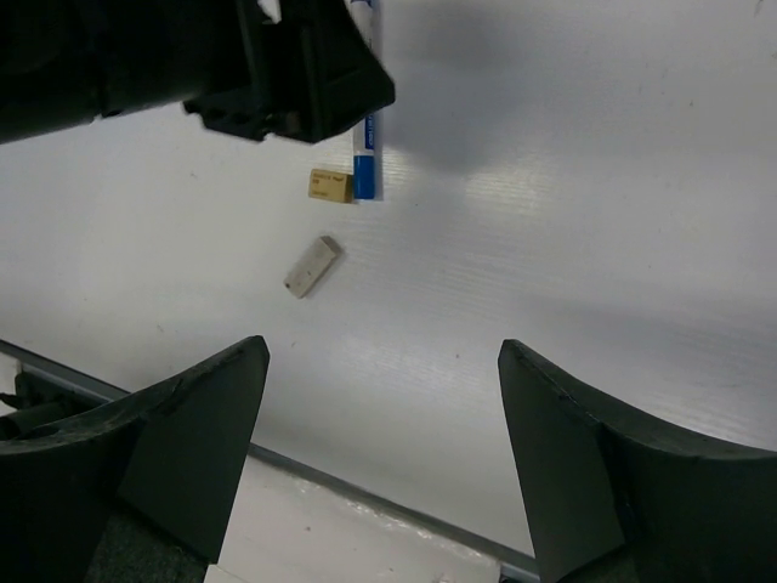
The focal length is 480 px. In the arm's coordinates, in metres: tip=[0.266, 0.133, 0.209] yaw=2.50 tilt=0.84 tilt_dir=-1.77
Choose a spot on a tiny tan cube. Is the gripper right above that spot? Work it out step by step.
Tiny tan cube: at (333, 187)
Spot straight below the gripper: (516, 282)
Error right in the picture ≈ -0.135 m
Error up in the picture ≈ 0.066 m
Picture right, in the arm's axes = (cos(yaw), sin(yaw)) = (cos(2.50), sin(2.50)) = (-0.801, 0.598)
Picture up, in the arm's axes = (-sin(yaw), cos(yaw)) = (-0.598, -0.801)
Move = error right × picture right + error up × picture up = -0.135 × (-0.801, 0.598) + 0.066 × (-0.598, -0.801) = (0.069, -0.134) m
Target = tip + move = (0.266, 0.133) + (0.069, -0.134) = (0.335, -0.001) m
Distance to move = √(0.069² + (-0.134)²) = 0.151 m
Lined up (within 0.02 m)? 0.151 ≥ 0.02, so no
